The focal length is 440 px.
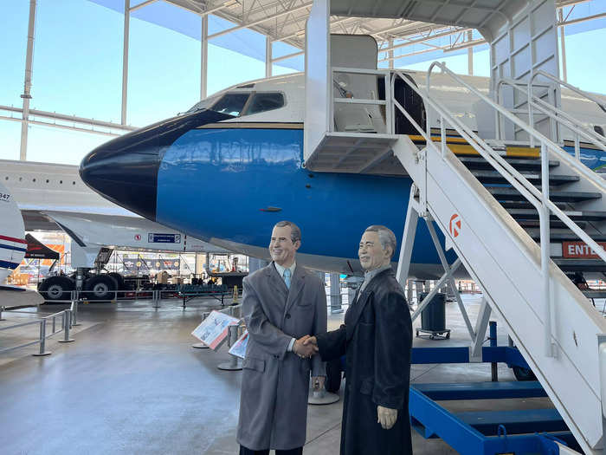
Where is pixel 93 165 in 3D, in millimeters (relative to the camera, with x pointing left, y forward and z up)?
(2981, 6258, 873)

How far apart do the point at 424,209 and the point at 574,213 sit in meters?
1.21

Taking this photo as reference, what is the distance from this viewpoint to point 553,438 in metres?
2.70

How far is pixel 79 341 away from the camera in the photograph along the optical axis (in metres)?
8.85

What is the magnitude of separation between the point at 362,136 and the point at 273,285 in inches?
95.9

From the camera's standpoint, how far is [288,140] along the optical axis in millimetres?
6059

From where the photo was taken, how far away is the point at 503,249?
272 centimetres

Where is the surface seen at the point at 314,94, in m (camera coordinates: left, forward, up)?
(-0.14, 5.32, 1.60)

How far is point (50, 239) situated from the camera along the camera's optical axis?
4331cm

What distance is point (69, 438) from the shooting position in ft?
13.1

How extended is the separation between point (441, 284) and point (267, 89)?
12.2 ft

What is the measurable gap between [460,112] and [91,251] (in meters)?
13.7

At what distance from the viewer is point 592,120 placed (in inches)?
281

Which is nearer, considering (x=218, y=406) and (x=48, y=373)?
(x=218, y=406)

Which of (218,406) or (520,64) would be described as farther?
(520,64)

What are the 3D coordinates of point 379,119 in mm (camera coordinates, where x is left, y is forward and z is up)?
(-1119, 6434, 1580)

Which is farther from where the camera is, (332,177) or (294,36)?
(294,36)

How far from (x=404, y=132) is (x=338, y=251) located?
205 centimetres

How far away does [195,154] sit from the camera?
19.8 ft

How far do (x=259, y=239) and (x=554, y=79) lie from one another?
4158 millimetres

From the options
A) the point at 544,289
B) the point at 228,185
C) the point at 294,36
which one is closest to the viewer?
the point at 544,289

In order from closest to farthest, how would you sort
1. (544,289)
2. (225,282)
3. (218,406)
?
(544,289)
(218,406)
(225,282)

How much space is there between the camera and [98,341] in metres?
8.96
